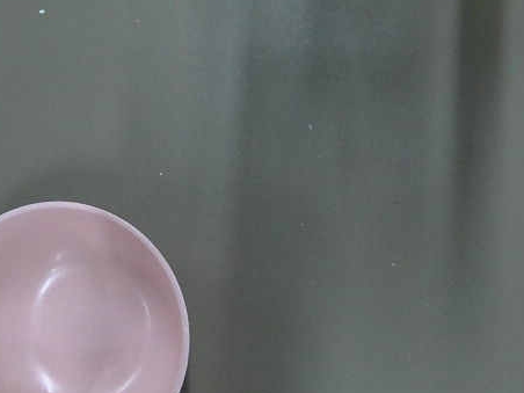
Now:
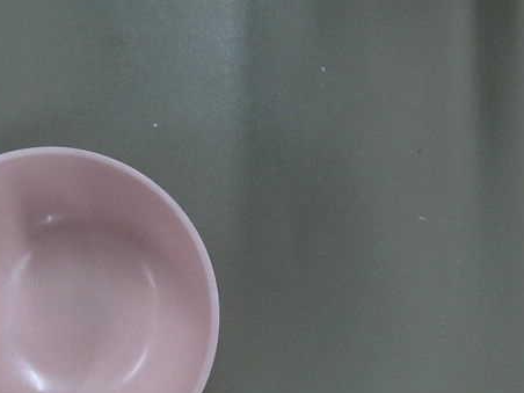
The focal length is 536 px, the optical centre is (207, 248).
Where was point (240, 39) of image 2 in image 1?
[237, 101]
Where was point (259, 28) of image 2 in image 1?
[254, 91]
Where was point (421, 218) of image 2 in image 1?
[391, 265]
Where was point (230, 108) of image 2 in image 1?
[225, 161]
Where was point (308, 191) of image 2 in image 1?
[290, 237]
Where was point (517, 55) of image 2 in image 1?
[494, 117]
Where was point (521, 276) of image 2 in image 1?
[483, 323]
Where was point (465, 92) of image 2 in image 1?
[440, 151]
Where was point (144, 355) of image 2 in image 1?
[140, 370]
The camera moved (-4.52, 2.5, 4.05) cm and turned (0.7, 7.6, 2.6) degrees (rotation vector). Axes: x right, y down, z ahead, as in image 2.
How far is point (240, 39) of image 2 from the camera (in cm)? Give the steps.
Match in image 1: (237, 101)
Lens distortion: small
With the camera's turn undone = (237, 101) rotated by (-0.7, -7.6, -2.6) degrees = (159, 108)
Parallax in x = 159 - 240 = -81 px
Pixels from centre = 159 - 207 = -48 px
Depth = (focal length · move right - pixels from centre · move ahead) / parallax = (536 · (-4.52) - (-48) · 4.05) / (-81) = (-2422.72 - (-194.4)) / (-81) = -2228.32 / (-81) = 27.5 cm
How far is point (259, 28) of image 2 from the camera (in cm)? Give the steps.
Match in image 1: (254, 91)
Lens distortion: small
With the camera's turn undone = (254, 91) rotated by (-0.7, -7.6, -2.6) degrees = (176, 98)
Parallax in x = 176 - 259 = -83 px
Pixels from centre = 176 - 207 = -31 px
Depth = (focal length · move right - pixels from centre · move ahead) / parallax = (536 · (-4.52) - (-31) · 4.05) / (-83) = (-2422.72 - (-125.55)) / (-83) = -2297.17 / (-83) = 27.7 cm
